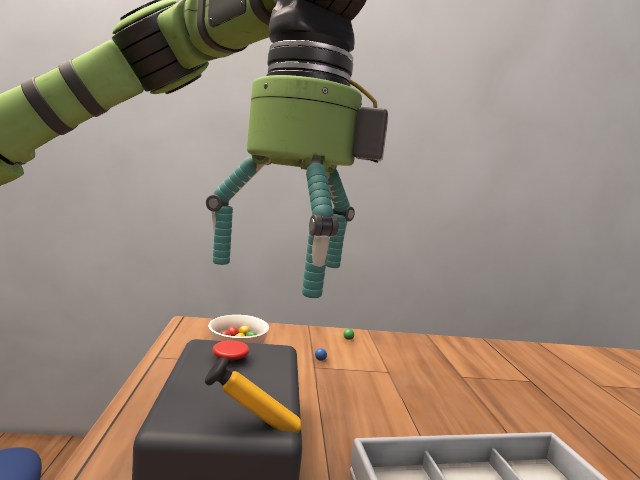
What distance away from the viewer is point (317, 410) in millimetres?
592

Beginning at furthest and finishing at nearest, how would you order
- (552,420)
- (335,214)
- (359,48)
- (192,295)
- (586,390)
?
1. (192,295)
2. (359,48)
3. (586,390)
4. (552,420)
5. (335,214)

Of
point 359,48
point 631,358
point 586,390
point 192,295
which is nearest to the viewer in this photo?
point 586,390

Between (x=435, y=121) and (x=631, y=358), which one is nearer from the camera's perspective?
(x=631, y=358)

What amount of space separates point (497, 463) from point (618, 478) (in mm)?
165

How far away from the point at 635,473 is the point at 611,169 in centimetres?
135.6

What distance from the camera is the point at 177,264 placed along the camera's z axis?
150.0 cm

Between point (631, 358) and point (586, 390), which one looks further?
point (631, 358)

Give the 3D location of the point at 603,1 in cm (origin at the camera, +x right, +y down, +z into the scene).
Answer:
(97.5, -82.0, 145.6)

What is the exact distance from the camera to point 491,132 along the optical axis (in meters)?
1.505

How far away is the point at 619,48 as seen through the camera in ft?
4.883

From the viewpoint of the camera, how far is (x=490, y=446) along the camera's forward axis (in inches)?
19.82

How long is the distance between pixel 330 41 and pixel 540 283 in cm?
160.3

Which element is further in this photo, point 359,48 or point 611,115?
point 611,115

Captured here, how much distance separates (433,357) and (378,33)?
109.8 cm

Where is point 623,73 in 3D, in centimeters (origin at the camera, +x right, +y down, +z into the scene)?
(107.9, -59.2, 150.5)

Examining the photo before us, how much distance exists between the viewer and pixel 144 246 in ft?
4.856

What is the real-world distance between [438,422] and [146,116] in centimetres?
128.5

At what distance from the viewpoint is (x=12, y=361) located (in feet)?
4.972

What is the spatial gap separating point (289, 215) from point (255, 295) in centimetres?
31.9

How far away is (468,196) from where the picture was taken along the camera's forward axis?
154.0 cm

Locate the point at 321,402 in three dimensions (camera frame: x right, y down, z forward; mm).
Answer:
(2, 236, 614)

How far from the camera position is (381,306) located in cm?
158.9
